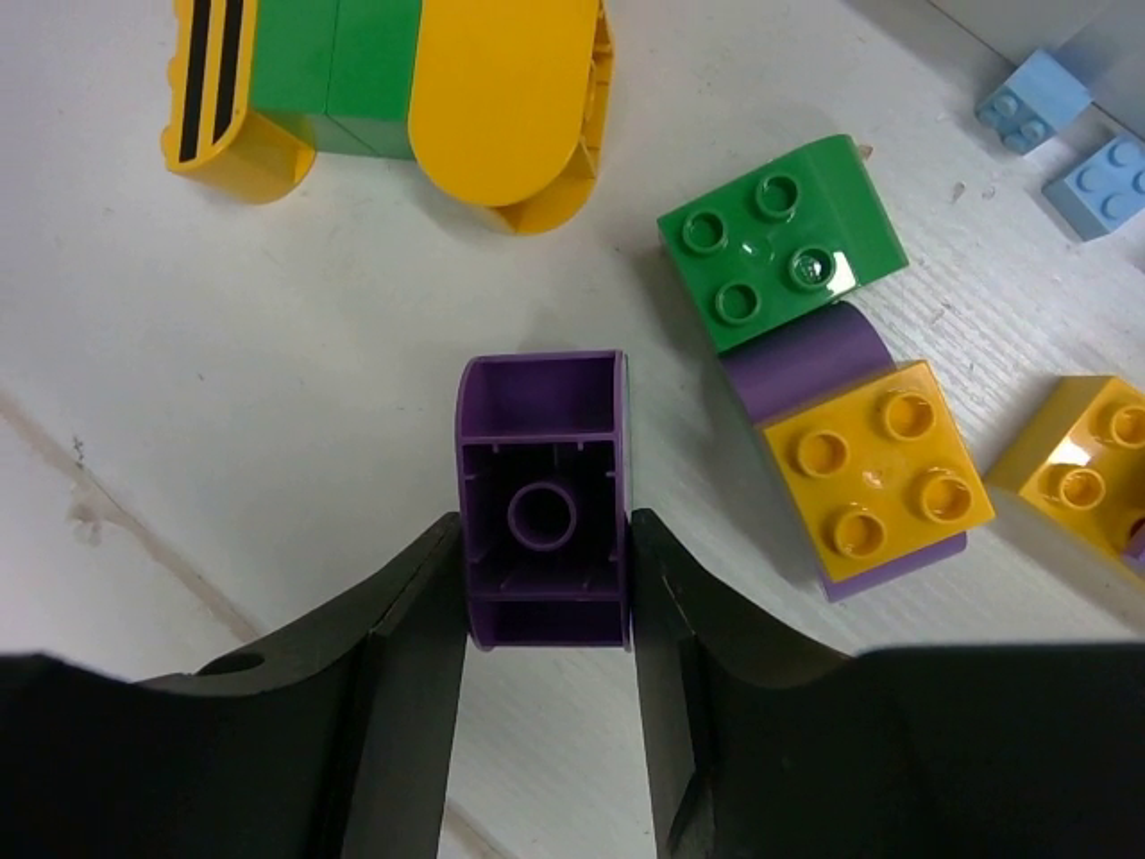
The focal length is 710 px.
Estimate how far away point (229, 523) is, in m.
0.20
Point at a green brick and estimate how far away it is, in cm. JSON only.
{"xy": [797, 233], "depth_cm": 14.4}
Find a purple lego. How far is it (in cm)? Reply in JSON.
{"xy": [539, 416], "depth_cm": 14.7}
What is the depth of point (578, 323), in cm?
18.1
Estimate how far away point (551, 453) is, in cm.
14.3
